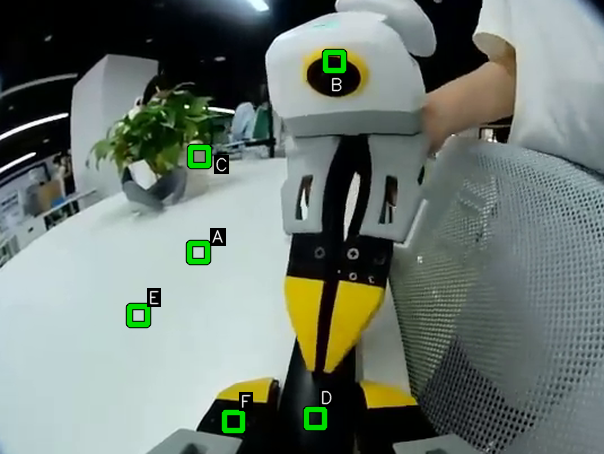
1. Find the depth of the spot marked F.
approx. 59 mm
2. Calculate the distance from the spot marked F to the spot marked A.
approx. 246 mm
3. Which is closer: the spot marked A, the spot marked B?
the spot marked B
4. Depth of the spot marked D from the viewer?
approx. 76 mm
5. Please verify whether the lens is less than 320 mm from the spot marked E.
yes
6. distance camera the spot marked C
approx. 577 mm
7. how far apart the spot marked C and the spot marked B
approx. 582 mm
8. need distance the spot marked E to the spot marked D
approx. 180 mm
